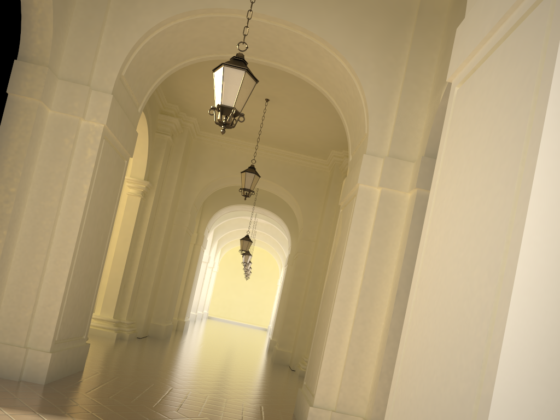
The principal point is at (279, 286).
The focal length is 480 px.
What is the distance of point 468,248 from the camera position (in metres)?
2.69

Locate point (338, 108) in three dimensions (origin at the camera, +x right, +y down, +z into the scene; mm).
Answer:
(990, -3005, 8066)

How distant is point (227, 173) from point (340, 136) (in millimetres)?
3958

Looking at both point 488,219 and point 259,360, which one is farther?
point 259,360

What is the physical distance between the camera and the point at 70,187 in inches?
255

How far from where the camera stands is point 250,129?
1392 centimetres

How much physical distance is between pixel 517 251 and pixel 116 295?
11.9m

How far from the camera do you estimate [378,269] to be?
259 inches

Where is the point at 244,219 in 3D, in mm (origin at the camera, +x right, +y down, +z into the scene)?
(-2149, -4043, 28732)

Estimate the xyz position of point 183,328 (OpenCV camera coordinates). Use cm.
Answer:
(-388, 171, 1926)

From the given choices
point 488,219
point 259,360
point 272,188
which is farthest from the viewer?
point 272,188

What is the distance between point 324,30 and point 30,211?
15.5 feet

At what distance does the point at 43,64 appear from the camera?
20.1ft

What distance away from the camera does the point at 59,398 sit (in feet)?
19.0

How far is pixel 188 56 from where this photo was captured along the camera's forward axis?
25.6 feet

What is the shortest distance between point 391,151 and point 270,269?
35299 millimetres

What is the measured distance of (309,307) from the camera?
14.1 meters

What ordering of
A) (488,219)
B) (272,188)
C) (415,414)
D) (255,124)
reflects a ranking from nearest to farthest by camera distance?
1. (488,219)
2. (415,414)
3. (255,124)
4. (272,188)

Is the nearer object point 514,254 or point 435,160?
point 514,254

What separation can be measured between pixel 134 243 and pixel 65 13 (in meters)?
7.36

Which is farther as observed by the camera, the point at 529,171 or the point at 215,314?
the point at 215,314

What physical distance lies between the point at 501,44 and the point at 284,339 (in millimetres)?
12639

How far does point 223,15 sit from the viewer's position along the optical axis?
6.89 meters
